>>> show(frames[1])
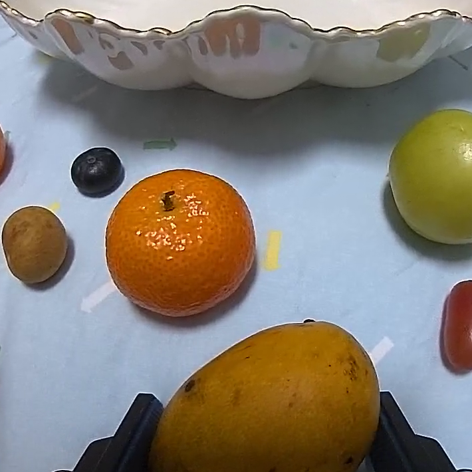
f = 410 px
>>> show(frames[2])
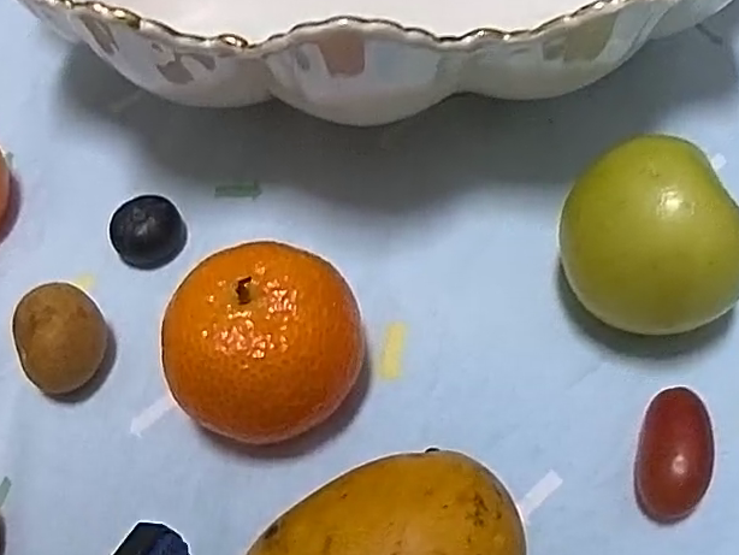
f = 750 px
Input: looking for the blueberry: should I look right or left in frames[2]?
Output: left
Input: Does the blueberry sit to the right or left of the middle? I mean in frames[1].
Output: left
